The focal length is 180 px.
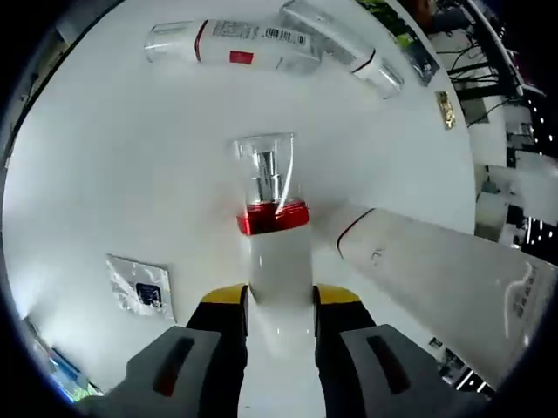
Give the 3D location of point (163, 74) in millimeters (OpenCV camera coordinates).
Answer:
(-84, -95, 87)

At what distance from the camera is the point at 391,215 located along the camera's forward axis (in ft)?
0.32

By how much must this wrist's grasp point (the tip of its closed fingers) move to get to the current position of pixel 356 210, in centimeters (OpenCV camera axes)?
(5.2, -5.1, 1.8)

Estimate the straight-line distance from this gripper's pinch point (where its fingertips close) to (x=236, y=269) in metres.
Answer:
0.04

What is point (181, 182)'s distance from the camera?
108 millimetres

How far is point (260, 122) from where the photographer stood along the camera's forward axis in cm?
11.4

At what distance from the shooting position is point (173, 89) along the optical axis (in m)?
0.09

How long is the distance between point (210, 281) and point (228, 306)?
5.2 centimetres

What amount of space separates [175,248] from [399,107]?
0.24 meters

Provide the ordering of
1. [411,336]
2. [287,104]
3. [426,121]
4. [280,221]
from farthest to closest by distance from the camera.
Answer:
[411,336], [426,121], [287,104], [280,221]

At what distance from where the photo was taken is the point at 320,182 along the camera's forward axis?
0.13 metres

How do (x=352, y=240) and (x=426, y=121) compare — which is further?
(x=426, y=121)

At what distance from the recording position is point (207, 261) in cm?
12.1

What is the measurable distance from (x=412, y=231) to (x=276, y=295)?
79 mm

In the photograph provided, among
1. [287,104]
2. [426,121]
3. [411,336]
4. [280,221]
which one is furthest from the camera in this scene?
[411,336]

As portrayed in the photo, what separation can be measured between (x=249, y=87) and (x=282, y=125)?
0.120ft

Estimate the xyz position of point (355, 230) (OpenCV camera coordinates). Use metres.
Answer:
(0.045, 0.015, 0.105)

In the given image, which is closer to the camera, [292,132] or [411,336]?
[292,132]

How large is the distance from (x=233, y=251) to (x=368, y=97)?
0.563ft

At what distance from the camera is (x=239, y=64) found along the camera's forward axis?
98 mm

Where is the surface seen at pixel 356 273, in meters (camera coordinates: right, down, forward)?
(0.073, 0.065, 0.160)

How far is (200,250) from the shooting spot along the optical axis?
0.389 feet

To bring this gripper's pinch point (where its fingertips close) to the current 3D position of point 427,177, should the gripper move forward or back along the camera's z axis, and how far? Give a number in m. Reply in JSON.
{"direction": "forward", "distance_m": 0.043}

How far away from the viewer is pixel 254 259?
3.58 inches

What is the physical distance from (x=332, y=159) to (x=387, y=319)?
9.81 inches

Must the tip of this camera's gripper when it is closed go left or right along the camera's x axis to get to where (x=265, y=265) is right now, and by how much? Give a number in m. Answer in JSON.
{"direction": "left", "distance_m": 0.019}

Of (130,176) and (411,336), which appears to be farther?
(411,336)
